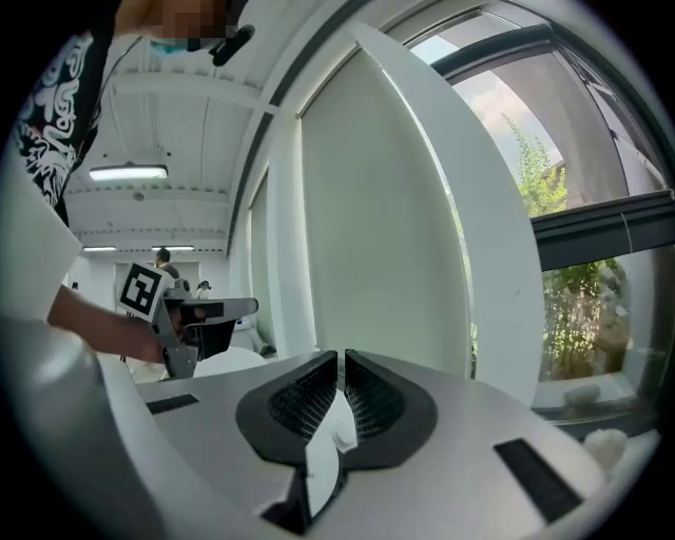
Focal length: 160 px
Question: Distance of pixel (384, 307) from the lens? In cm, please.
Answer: Around 56.3 centimetres

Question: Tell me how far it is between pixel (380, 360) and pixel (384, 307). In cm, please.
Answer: Around 50.7 centimetres

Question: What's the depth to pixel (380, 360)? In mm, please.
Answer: Around 84 millimetres

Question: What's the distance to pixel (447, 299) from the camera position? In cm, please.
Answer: Around 38.6 centimetres

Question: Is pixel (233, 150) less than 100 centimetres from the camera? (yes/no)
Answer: No

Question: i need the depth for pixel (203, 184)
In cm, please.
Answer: Around 227.2 centimetres

